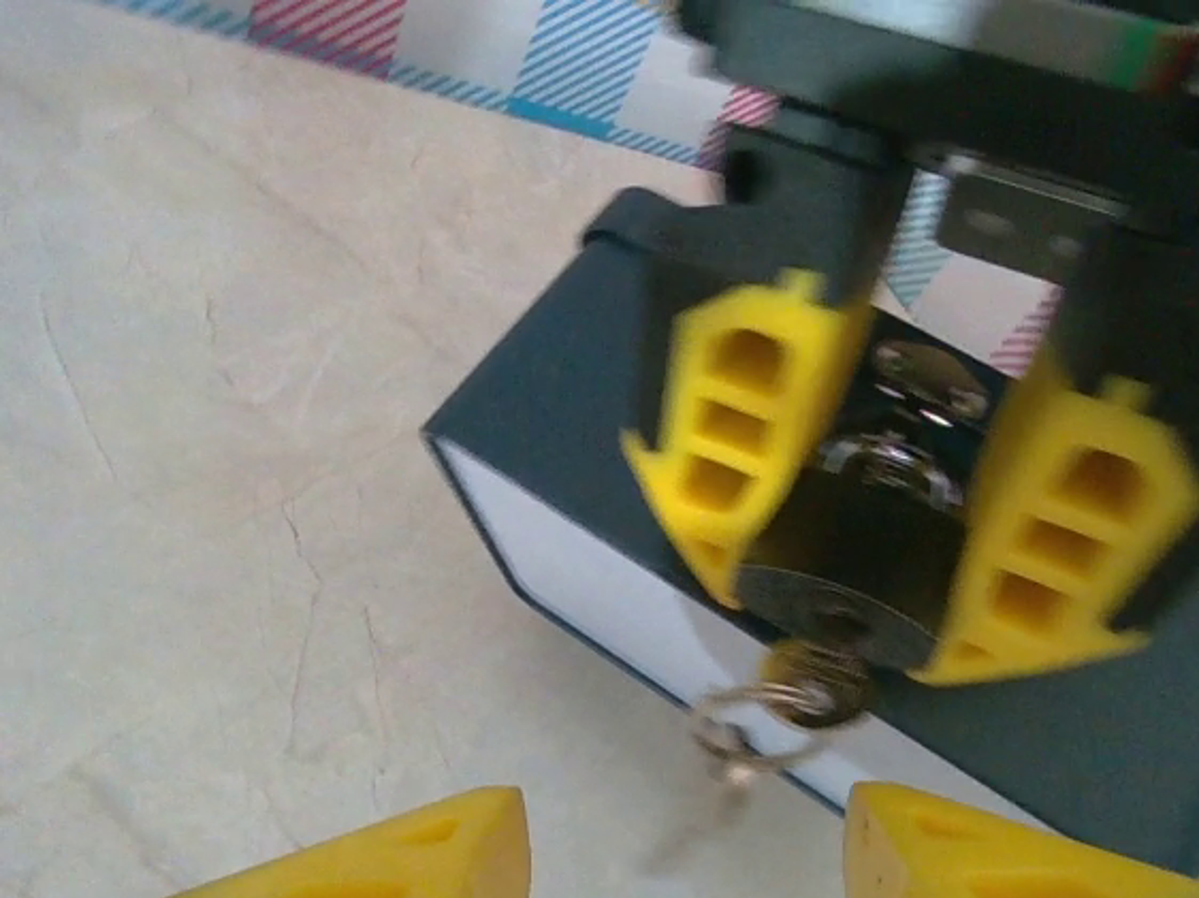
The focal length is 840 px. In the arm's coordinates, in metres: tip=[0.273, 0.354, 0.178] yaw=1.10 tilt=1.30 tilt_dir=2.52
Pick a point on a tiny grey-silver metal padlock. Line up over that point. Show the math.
Tiny grey-silver metal padlock: pixel (871, 530)
Spot straight below the gripper: below the image
Gap right in the image ≈ 0.025 m
Gap up in the image ≈ 0.048 m
Image right, in the arm's axes = (cos(yaw), sin(yaw)) = (cos(1.10), sin(1.10)) = (0.454, 0.891)
Image up, in the arm's axes = (-sin(yaw), cos(yaw)) = (-0.891, 0.454)
Move = gap right × image right + gap up × image up = 0.025 × (0.454, 0.891) + 0.048 × (-0.891, 0.454) = (-0.031, 0.044) m
New position = tip + move = (0.273, 0.354) + (-0.031, 0.044) = (0.242, 0.398) m
Length of the move = √((-0.031)² + 0.044²) = 0.054 m
Lined up before moving (within 0.02 m)? 0.054 ≥ 0.02, so no
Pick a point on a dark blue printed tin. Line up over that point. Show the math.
Dark blue printed tin: pixel (560, 487)
Spot straight below the gripper: below the image
Gap right in the image ≈ -0.012 m
Gap up in the image ≈ 0.078 m
Image right, in the arm's axes = (cos(yaw), sin(yaw)) = (cos(1.10), sin(1.10)) = (0.454, 0.891)
Image up, in the arm's axes = (-sin(yaw), cos(yaw)) = (-0.891, 0.454)
Move = gap right × image right + gap up × image up = -0.012 × (0.454, 0.891) + 0.078 × (-0.891, 0.454) = (-0.075, 0.025) m
New position = tip + move = (0.273, 0.354) + (-0.075, 0.025) = (0.198, 0.379) m
Length of the move = √((-0.075)² + 0.025²) = 0.079 m
Lined up before moving (within 0.02 m)? 0.079 ≥ 0.02, so no
